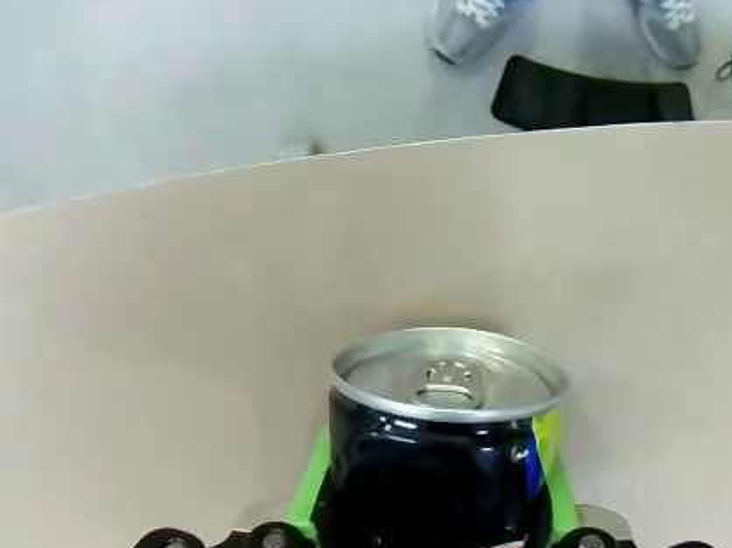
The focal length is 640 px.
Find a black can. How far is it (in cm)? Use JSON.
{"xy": [445, 417], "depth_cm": 12.1}
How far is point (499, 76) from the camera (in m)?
0.885
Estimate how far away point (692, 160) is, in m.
0.147
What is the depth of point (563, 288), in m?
0.156
